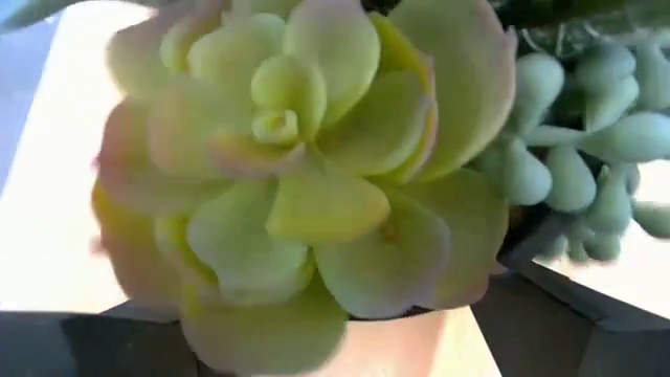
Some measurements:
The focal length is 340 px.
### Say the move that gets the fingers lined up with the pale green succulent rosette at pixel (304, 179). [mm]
left by 16mm, up by 36mm

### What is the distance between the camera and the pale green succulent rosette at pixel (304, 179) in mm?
62mm

